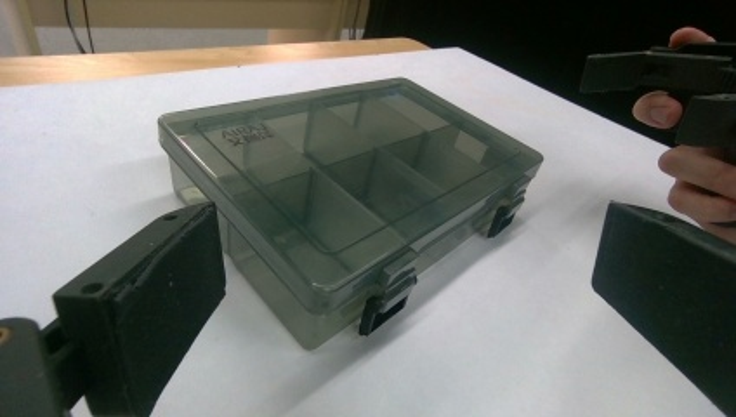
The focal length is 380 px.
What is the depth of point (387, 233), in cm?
16.4
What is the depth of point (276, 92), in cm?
34.2
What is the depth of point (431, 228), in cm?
17.3
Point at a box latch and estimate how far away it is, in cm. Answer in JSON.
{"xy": [384, 304], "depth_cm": 15.8}
